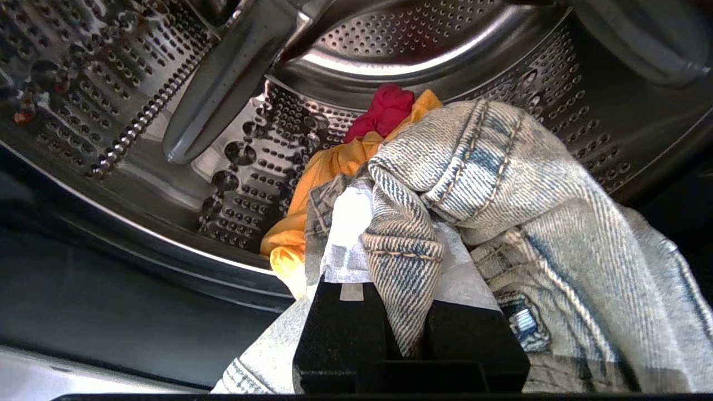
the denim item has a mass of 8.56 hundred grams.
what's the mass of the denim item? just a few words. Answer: 8.56 hundred grams
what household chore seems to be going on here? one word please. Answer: laundry
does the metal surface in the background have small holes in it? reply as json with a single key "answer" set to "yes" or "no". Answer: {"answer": "yes"}
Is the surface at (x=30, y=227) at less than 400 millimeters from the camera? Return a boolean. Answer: True
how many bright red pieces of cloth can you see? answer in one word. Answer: one
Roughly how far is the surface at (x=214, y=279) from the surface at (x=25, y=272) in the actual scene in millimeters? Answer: 111 millimeters.
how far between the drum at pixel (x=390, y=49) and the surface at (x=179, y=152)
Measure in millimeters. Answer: 381 millimeters.
